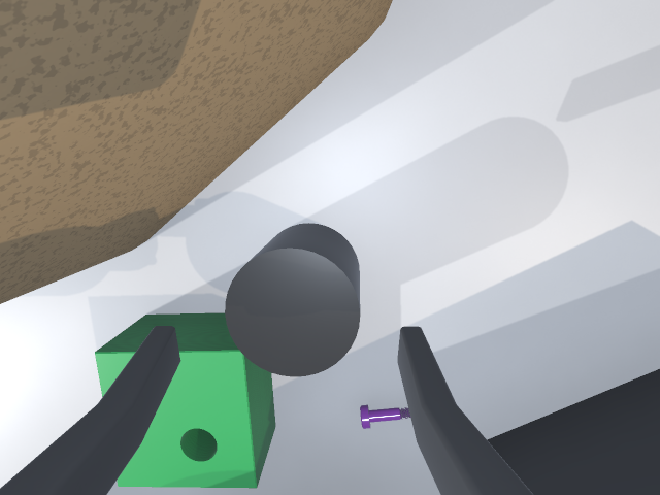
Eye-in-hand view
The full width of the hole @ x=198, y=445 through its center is 1.6 cm.
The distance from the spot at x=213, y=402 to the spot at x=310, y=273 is 7.7 cm.
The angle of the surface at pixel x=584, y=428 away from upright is 0 degrees.
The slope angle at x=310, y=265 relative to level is 0 degrees.
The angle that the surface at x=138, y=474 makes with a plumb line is 90 degrees.
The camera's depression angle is 77 degrees.
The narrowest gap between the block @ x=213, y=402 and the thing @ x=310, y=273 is 0.7 cm.
